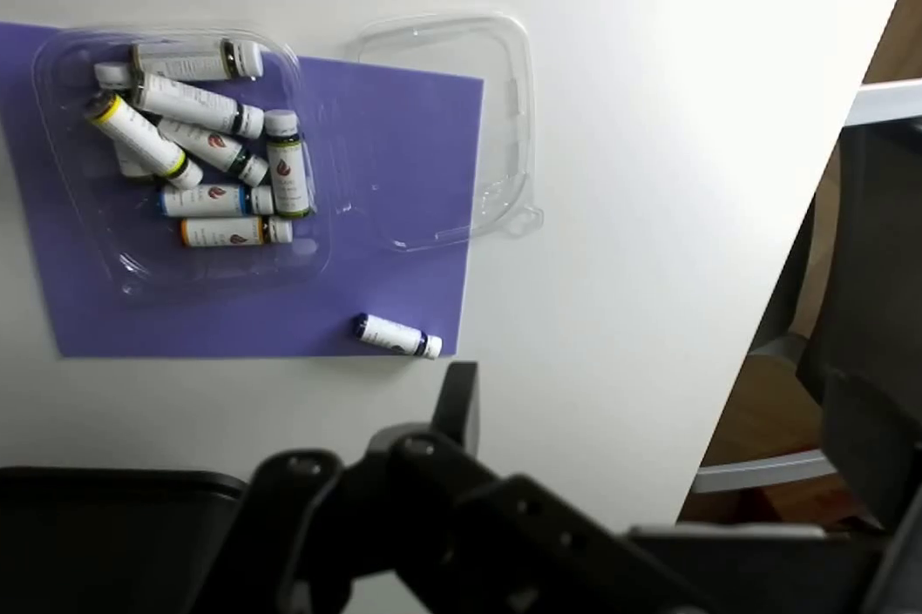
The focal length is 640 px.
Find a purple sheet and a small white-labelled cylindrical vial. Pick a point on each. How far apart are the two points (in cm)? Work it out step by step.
Purple sheet: at (276, 303), depth ≈ 54.7 cm
Small white-labelled cylindrical vial: at (377, 332), depth ≈ 56.0 cm
Gap in the image plane ≈ 8.7 cm
Depth gap = 56.0 - 54.7 = 1.3 cm
Total distance = √(gap in the image plane² + depth gap²) = √(8.7² + 1.3²) = 8.8 cm
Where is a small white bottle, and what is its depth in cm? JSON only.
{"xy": [118, 120], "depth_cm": 40.3}
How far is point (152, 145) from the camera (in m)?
0.423
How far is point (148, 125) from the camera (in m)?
0.420
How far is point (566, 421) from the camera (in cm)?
70.9
